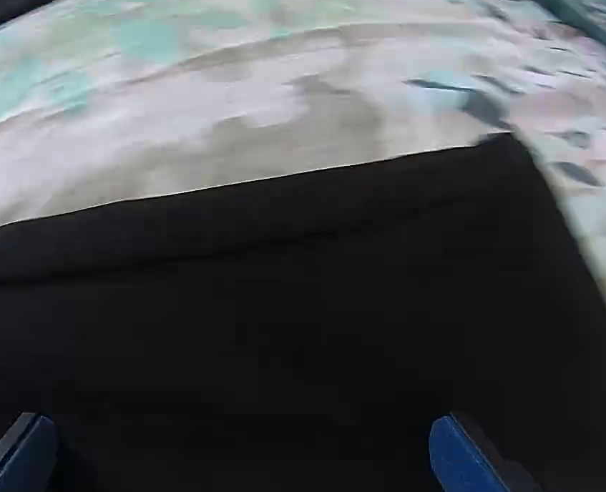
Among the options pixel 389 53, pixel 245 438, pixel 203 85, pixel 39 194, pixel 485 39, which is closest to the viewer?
pixel 245 438

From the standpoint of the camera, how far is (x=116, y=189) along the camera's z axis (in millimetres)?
150

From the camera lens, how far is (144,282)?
0.125 meters

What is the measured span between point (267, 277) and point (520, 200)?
107mm

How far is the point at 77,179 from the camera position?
15.3cm

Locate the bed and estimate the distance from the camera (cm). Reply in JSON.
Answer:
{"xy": [236, 97], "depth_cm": 18.6}

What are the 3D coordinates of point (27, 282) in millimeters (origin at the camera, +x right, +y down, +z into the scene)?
(-87, 10, 120)

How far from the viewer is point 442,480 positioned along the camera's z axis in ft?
0.314

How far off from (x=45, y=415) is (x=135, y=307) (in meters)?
0.042

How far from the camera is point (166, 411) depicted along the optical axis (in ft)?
0.349

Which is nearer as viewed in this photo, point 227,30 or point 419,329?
point 419,329

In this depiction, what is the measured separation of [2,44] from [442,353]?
305mm

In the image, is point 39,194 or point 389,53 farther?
point 389,53

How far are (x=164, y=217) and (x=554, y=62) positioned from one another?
11.01 inches

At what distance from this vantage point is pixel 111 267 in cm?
12.6

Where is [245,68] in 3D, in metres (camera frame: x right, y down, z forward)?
(-0.025, -0.087, 0.200)

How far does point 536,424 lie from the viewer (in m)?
0.113

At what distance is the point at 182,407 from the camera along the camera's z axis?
0.107 metres
